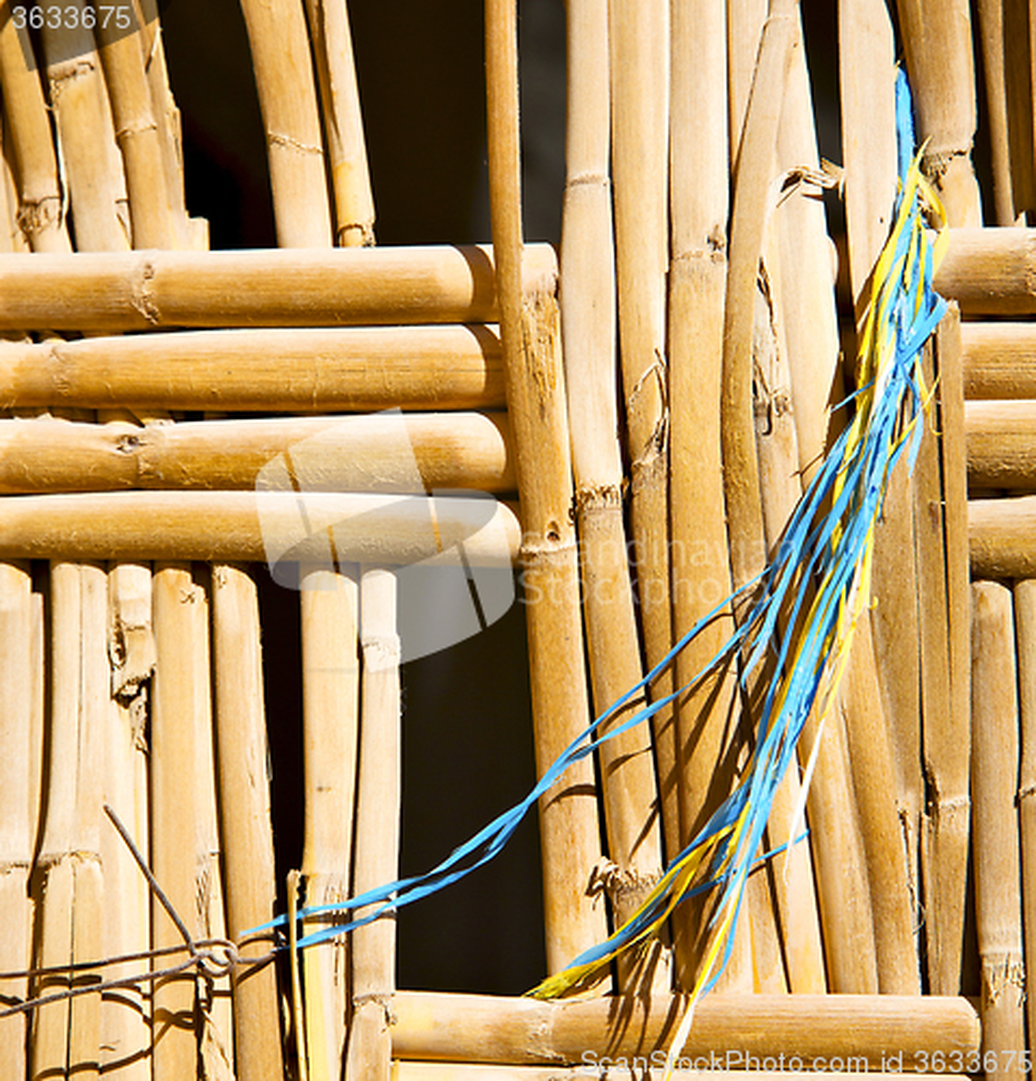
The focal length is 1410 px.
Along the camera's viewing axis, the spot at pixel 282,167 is 46.5cm out.
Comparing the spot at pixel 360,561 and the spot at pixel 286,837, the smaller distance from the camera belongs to the spot at pixel 360,561.
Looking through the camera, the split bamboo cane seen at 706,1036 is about 43.2cm away.
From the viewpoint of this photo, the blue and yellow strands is 42.8cm away.
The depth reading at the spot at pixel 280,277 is 45.7cm.
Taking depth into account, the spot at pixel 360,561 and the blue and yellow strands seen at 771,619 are 13.2cm apart.
